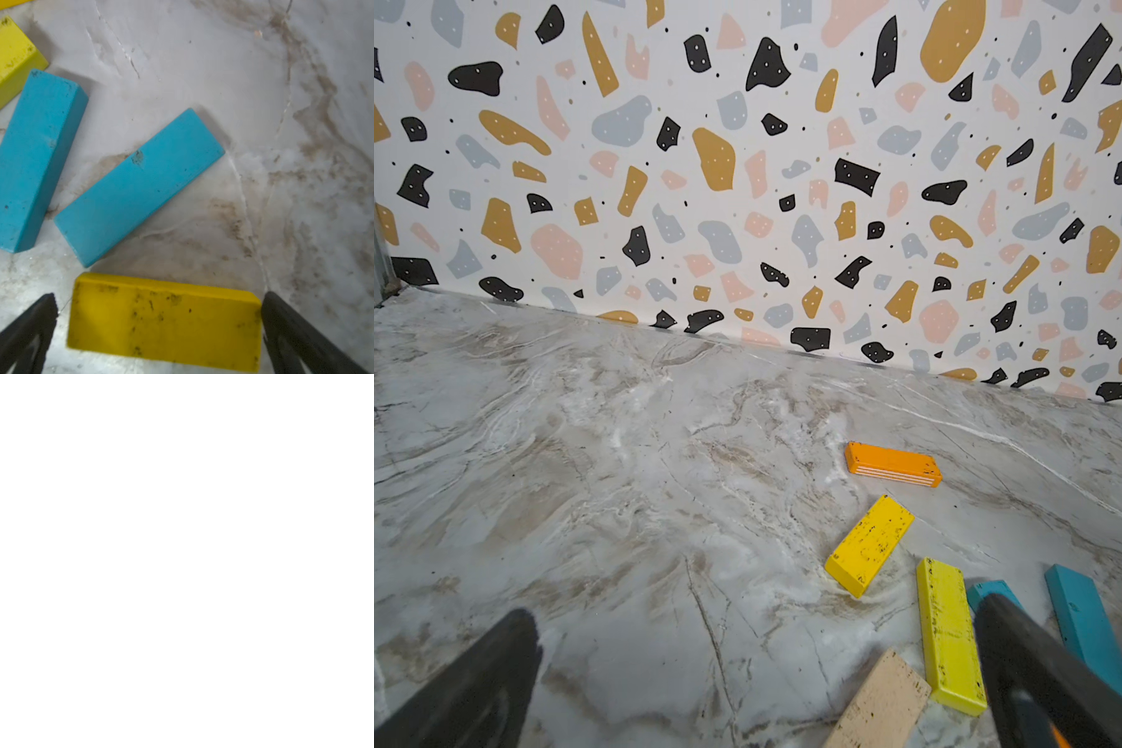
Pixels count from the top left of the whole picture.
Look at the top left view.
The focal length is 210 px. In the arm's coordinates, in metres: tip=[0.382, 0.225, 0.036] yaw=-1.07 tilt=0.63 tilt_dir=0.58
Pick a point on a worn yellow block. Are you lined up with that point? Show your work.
Worn yellow block: at (165, 330)
Where the gripper would land if lowered vertically: (160, 305)
Offset right in the picture ≈ 0.001 m
Offset up in the picture ≈ -0.010 m
Picture right, in the arm's axes = (cos(yaw), sin(yaw)) = (cos(-1.07), sin(-1.07)) = (0.480, -0.877)
Picture up, in the arm's axes = (-sin(yaw), cos(yaw)) = (0.877, 0.480)
Move = offset right × picture right + offset up × picture up = 0.001 × (0.480, -0.877) + (-0.010) × (0.877, 0.480) = (-0.008, -0.006) m
Goal = tip + move = (0.382, 0.225) + (-0.008, -0.006) = (0.374, 0.219) m
Length of the move = √((-0.008)² + (-0.006)²) = 0.010 m
Lined up (within 0.02 m)? 0.010 < 0.02, so yes
